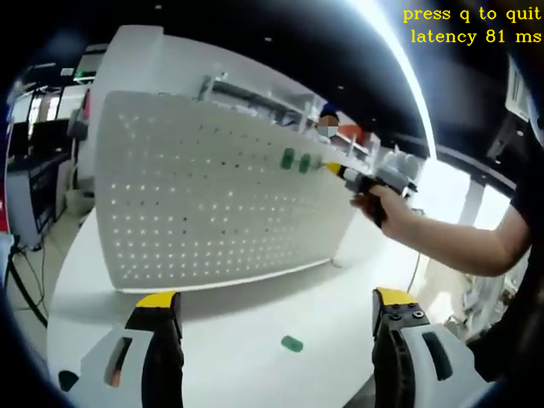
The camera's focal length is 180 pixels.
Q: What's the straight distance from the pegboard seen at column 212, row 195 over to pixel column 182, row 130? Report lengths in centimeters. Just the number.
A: 12.1
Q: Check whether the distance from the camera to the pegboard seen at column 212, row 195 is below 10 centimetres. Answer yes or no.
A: no
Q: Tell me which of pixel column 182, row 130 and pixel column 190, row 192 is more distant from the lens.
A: pixel column 190, row 192
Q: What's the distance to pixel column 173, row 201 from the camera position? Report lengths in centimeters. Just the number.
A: 25.8
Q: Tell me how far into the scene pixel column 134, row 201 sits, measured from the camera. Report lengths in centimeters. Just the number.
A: 21.8
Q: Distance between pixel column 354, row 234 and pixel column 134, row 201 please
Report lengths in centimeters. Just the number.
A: 109.0
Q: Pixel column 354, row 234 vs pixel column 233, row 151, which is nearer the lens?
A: pixel column 233, row 151
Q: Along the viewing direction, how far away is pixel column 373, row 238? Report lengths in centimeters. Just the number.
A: 104.6
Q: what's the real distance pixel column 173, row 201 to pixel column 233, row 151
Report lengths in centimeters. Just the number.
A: 12.6
